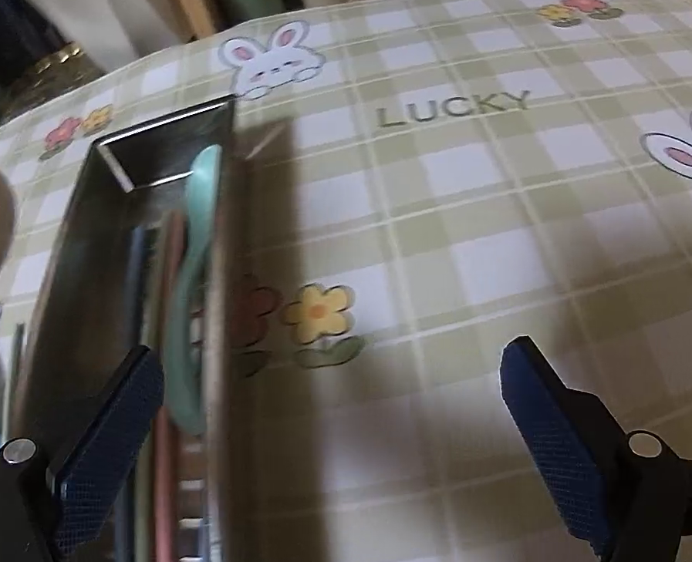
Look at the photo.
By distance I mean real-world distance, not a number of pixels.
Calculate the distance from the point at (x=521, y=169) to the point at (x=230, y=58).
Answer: about 24.9 cm
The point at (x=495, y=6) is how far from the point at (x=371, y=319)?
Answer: about 29.0 cm
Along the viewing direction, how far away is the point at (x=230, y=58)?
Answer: about 34.3 cm
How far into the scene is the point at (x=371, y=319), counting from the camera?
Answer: about 19.5 cm
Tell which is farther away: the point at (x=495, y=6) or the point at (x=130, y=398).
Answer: the point at (x=495, y=6)
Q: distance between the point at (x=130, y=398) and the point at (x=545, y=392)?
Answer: about 8.7 cm
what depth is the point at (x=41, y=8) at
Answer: about 33.6 cm
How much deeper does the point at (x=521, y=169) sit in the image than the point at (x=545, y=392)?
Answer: about 13.1 cm
